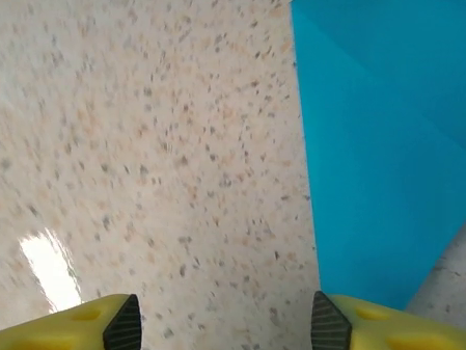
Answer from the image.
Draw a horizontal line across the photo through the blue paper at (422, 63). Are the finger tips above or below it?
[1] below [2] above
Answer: 1
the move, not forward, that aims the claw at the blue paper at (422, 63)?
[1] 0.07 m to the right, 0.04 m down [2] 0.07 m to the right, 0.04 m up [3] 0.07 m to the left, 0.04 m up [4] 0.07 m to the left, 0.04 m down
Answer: 2
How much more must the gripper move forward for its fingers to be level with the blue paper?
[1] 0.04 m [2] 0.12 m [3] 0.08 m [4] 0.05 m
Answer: 3
